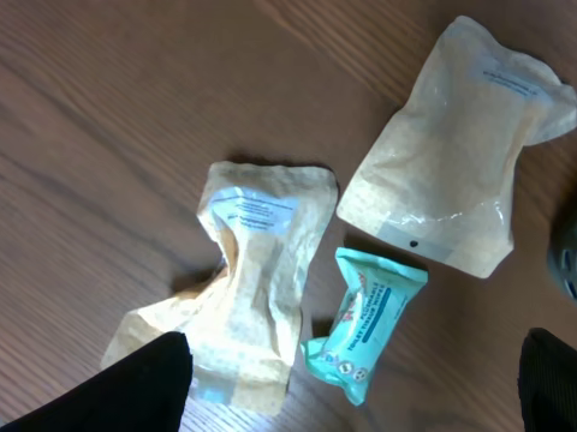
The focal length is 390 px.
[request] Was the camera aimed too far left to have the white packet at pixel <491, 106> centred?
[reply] yes
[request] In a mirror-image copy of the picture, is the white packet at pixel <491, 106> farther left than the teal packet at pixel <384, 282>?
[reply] yes
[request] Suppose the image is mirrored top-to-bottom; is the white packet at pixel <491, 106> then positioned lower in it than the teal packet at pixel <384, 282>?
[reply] yes
